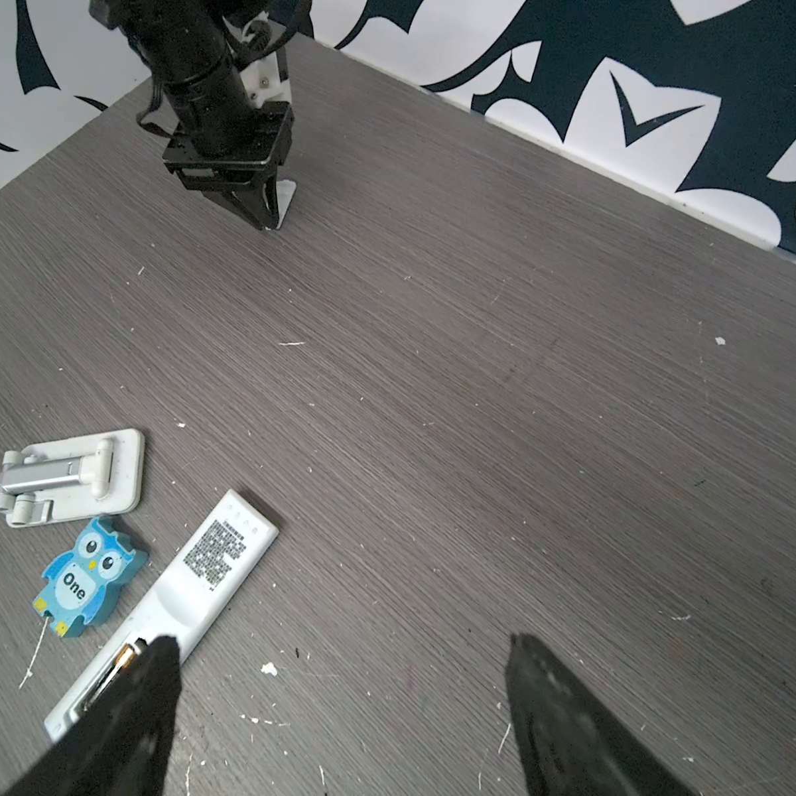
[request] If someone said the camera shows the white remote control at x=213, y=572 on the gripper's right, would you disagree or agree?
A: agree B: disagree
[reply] B
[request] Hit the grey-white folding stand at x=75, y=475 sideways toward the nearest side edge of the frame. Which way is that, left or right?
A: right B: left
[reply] B
